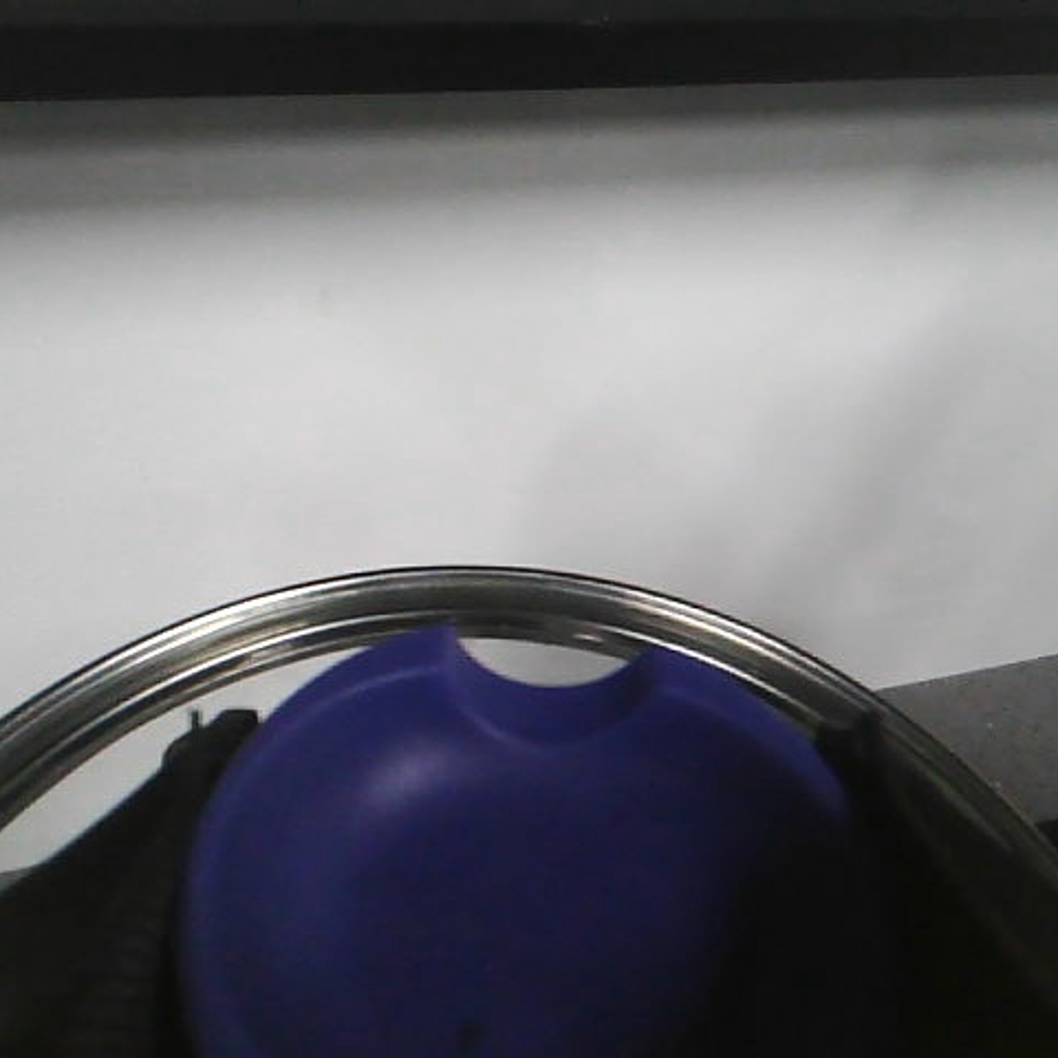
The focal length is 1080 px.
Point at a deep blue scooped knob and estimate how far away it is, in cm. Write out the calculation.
Location: (452, 860)
Edges: (197, 843), (858, 843)
Apparent size = 858 - 197 = 661 px
Actual size ~ 5.5 cm
Distance from the camera = focal length * actual size / apparent size = 1080 * 5.5 / 661 = 9.0 cm
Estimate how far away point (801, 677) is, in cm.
17.3
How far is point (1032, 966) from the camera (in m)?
0.07
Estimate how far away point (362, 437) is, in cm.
37.4
